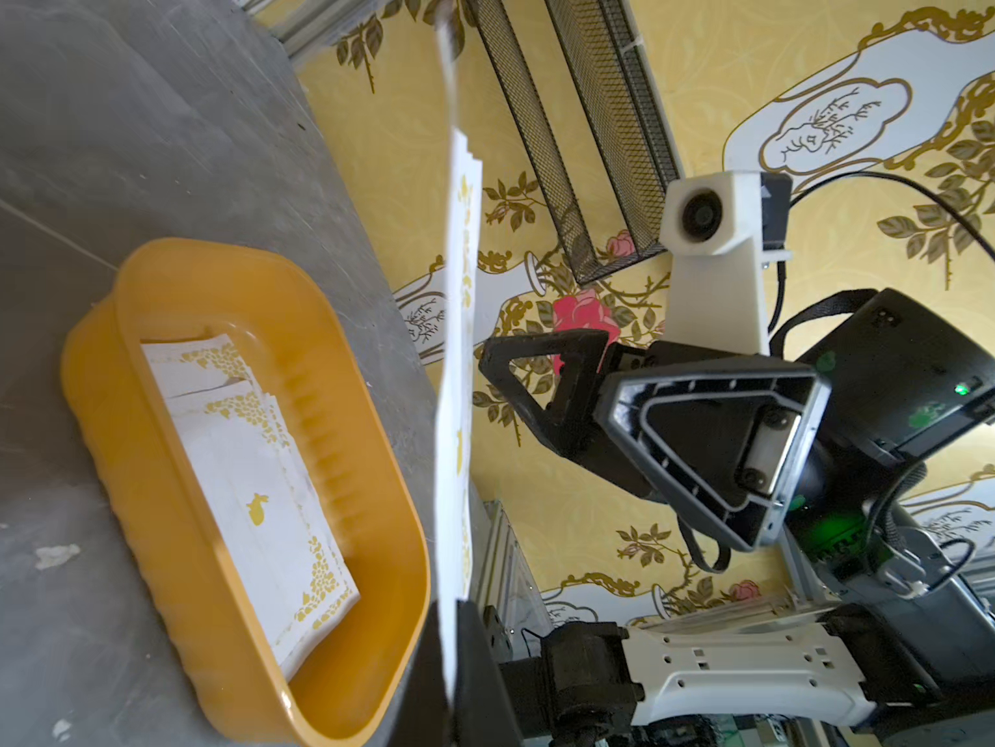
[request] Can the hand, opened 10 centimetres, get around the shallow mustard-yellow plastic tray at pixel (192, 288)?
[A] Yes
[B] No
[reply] [B] No
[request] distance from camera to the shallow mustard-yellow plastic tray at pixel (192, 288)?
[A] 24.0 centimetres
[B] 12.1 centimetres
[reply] [A] 24.0 centimetres
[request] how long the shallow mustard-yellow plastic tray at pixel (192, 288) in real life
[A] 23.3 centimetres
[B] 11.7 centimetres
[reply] [A] 23.3 centimetres
